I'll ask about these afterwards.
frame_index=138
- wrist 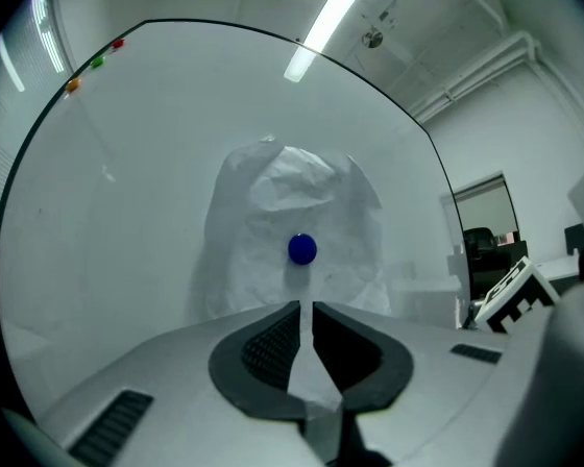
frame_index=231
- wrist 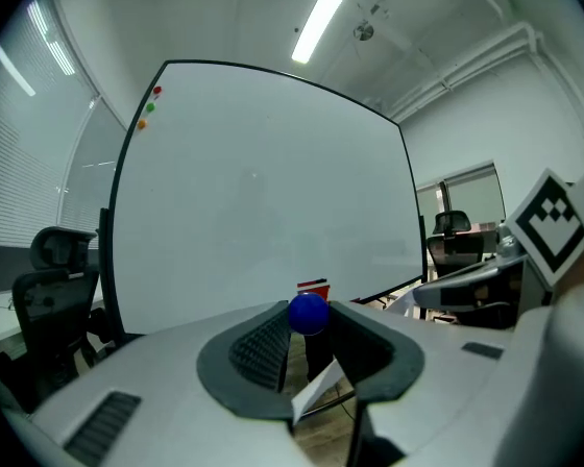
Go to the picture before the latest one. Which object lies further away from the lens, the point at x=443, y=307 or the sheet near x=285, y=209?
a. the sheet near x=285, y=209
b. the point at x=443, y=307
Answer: b
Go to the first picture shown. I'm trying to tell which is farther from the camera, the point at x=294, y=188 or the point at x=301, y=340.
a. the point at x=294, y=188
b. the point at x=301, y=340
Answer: a
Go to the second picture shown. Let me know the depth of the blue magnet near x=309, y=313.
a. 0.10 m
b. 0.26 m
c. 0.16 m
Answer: a
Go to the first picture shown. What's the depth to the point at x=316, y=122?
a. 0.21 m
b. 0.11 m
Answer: a
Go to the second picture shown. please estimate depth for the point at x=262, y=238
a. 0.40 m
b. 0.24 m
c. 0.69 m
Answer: a
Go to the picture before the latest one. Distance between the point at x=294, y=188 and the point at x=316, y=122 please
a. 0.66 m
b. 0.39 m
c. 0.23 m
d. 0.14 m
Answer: d
